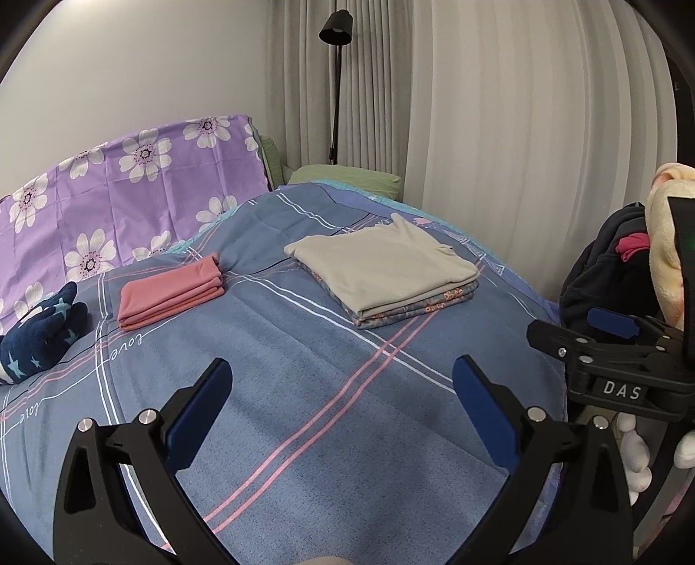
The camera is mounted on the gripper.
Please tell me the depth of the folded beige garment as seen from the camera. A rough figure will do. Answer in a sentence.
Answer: The distance between the camera and the folded beige garment comes out to 36 centimeters.
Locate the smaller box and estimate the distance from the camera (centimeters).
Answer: No smaller box in view, so I can't say.
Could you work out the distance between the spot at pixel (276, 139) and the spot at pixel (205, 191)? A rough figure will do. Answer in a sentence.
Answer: The Euclidean distance from the spot at pixel (276, 139) to the spot at pixel (205, 191) measures 61 centimeters.
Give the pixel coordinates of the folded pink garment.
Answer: (170, 294)
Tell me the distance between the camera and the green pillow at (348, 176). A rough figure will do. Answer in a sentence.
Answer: The scene depth at the green pillow at (348, 176) is 90 centimeters.
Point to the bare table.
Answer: The camera can't see the bare table from here.
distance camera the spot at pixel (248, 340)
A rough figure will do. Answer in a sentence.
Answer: The range from the camera to the spot at pixel (248, 340) is 29 centimeters.
